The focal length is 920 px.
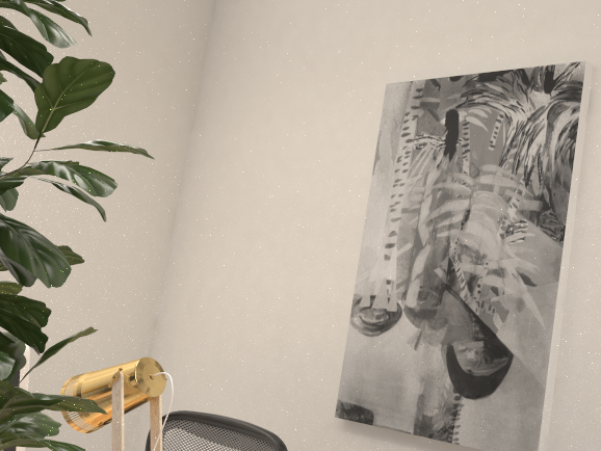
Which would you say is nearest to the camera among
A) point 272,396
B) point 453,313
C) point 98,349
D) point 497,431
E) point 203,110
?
point 497,431

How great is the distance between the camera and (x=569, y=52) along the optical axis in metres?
2.94

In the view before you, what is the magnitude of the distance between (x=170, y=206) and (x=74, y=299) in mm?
624

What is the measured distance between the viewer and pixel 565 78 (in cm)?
287

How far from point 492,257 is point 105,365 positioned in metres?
1.69

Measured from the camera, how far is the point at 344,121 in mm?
3484

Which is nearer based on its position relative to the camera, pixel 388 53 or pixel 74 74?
pixel 74 74

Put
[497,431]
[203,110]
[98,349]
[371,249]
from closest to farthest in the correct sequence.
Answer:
[497,431]
[371,249]
[98,349]
[203,110]

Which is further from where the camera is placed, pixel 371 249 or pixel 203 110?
pixel 203 110

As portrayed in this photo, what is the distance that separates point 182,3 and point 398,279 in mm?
1693

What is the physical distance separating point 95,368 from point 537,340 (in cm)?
181

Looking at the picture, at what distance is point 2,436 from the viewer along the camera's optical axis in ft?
2.65

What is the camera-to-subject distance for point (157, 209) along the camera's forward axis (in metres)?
3.93

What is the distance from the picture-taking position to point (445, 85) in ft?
10.4

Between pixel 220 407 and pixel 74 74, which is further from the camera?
pixel 220 407

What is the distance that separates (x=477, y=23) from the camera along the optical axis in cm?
319

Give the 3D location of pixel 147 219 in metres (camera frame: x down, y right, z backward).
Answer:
(-0.02, -0.65, -3.89)

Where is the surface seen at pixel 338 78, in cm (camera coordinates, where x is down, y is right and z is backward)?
(-56, 14, -355)

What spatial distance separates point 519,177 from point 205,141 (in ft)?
5.09

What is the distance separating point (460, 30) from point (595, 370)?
1.24 metres

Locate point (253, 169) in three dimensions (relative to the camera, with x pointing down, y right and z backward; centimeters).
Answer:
(-23, -19, -375)

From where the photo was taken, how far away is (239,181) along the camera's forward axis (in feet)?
12.4

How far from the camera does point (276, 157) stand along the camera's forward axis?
3680 millimetres
